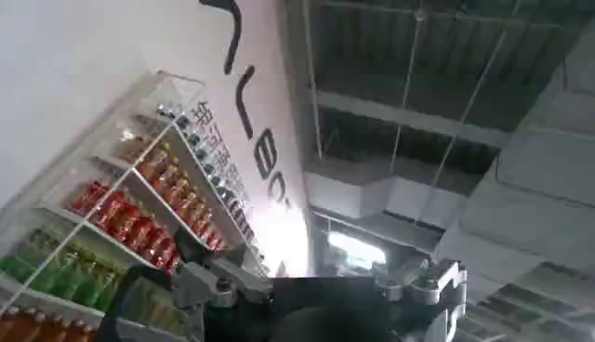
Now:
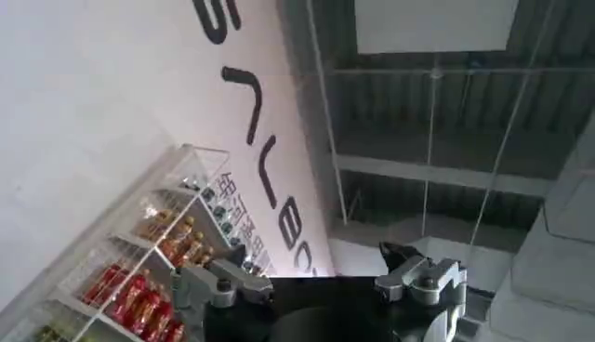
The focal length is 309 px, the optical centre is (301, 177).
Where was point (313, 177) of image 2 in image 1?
[291, 110]
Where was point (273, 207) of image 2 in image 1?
[249, 138]
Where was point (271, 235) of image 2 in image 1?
[246, 164]
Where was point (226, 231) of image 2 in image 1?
[200, 158]
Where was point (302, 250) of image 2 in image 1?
[276, 180]
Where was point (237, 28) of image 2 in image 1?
out of view
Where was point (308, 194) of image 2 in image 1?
[285, 127]
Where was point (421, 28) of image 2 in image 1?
out of view
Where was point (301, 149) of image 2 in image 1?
[281, 77]
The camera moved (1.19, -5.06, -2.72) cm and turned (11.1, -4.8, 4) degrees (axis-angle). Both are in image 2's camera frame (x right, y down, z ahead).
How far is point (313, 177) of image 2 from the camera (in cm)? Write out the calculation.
In image 1: (291, 110)
Lens distortion: small
Corrected for the turn = (291, 110) rotated by (-11.1, 4.8, -4) degrees = (314, 171)
Disparity in y = 171 - 177 = -6 px, too small to triangulate
Depth ~ 236.7 cm
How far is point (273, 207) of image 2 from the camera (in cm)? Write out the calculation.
In image 1: (249, 138)
Lens distortion: small
Corrected for the turn = (249, 138) rotated by (-11.1, 4.8, -4) degrees = (275, 201)
Disparity in y = 201 - 207 = -6 px, too small to triangulate
Depth ~ 187.4 cm
